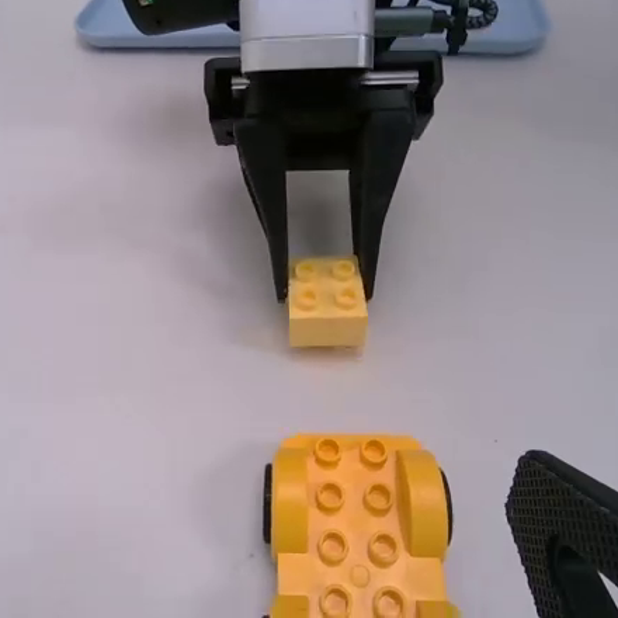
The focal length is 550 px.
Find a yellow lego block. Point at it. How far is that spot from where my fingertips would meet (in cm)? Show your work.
Where the fingertips would meet: at (248, 485), depth ≈ 9.5 cm
Yellow lego block: at (327, 308), depth ≈ 23.0 cm
Ahead = object depth - fingertip depth = 23.0 - 9.5 = 13.5 cm
Right of the fingertips ≈ 3.4 cm
Down from the fingertips ≈ -2.5 cm
Straight-line distance = √(ahead² + right² + down²) = √(13.5² + 3.4² + (-2.5)²) = 14.1 cm
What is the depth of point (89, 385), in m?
0.243
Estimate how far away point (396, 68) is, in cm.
22.7
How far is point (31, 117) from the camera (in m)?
0.395
